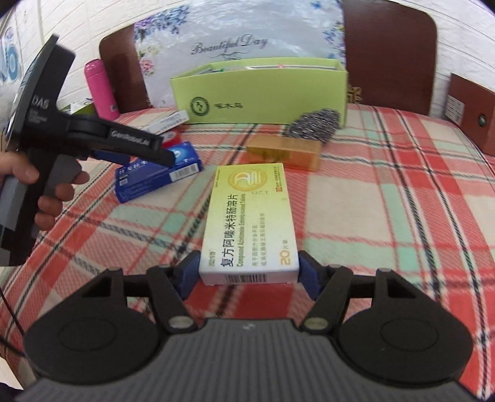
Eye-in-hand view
Looking at the yellow tablet box at pixel x=250, y=245, how wide is it?
5.6 cm
Give me the range from the camera to the dark brown padded headboard at pixel x=390, y=39.
30.0 cm
Calculate the distance from the yellow tablet box at pixel x=250, y=245 to the dark brown padded headboard at pixel x=390, y=39.
47.0 cm
closest to cam between the small green box at pixel x=284, y=88 and the yellow tablet box at pixel x=250, y=245?
The yellow tablet box
